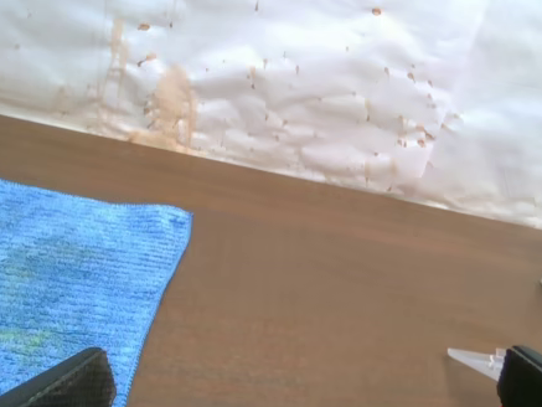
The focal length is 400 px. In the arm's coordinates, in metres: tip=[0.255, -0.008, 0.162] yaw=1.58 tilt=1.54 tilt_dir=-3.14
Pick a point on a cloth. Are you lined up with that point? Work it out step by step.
Cloth: pixel (41, 266)
Going straight down, the gripper lands: below the picture
Offset right in the picture ≈ -0.185 m
Offset up in the picture ≈ 0.187 m
Picture right, in the arm's axes = (cos(yaw), sin(yaw)) = (cos(1.58), sin(1.58)) = (-0.009, 1.000)
Picture up, in the arm's axes = (-sin(yaw), cos(yaw)) = (-1.000, -0.009)
Move = offset right × picture right + offset up × picture up = -0.185 × (-0.009, 1.000) + 0.187 × (-1.000, -0.009) = (-0.185, -0.187) m
Target = tip + move = (0.255, -0.008) + (-0.185, -0.187) = (0.070, -0.195) m
Distance to move = √((-0.185)² + (-0.187)²) = 0.263 m
Lined up (within 0.02 m)? 0.263 ≥ 0.02, so no
